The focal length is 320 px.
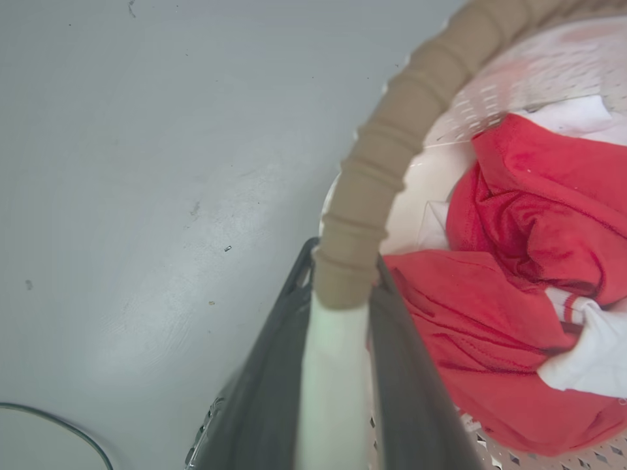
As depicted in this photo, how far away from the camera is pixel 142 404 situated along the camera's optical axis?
409mm

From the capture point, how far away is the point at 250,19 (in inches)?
17.10

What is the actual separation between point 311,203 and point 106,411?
369 millimetres

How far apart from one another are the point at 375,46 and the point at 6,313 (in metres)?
0.634

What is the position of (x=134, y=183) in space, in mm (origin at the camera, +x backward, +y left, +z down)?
(-452, 241, -71)

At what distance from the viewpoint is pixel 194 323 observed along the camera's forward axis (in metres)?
0.408

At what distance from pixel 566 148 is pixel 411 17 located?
0.371m

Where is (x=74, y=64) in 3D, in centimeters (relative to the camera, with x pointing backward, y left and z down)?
(-43.1, 31.4, -22.4)

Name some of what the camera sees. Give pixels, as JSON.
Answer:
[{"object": "white handle", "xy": [334, 378]}, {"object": "laundry basket", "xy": [389, 130]}]

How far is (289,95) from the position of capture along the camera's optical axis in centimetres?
44.9

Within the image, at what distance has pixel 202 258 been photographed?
46.5 cm

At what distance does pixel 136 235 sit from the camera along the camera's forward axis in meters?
0.460

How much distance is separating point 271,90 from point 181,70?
12.0 cm

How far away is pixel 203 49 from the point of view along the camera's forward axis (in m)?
0.436

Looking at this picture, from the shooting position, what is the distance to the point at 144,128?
44.5cm
